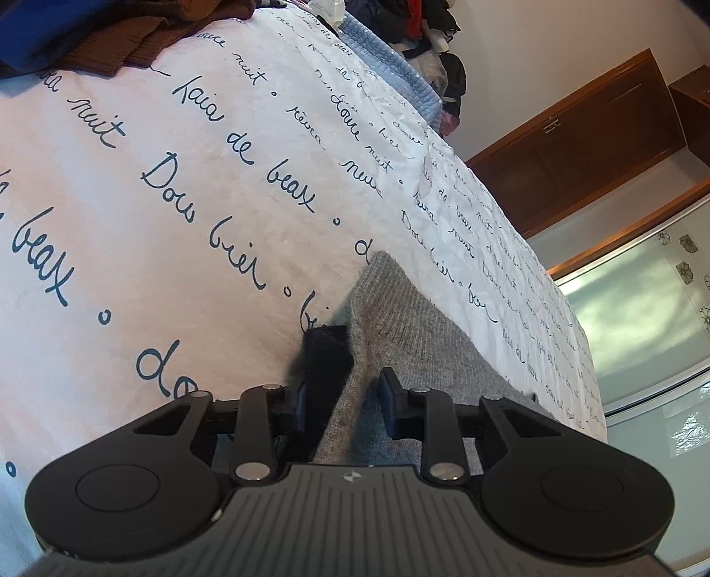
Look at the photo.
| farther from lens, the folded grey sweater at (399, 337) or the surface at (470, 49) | the surface at (470, 49) |
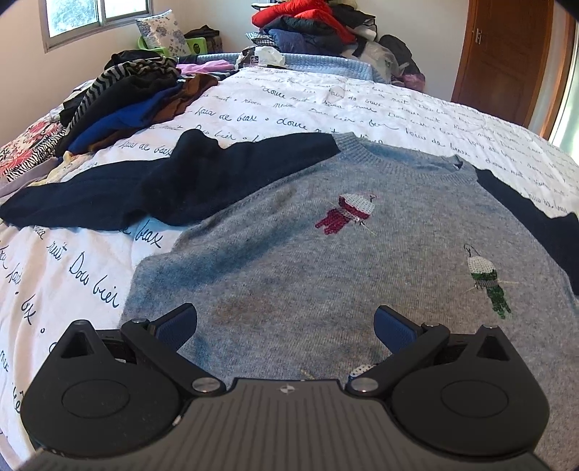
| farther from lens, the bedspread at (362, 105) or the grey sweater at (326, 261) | the bedspread |
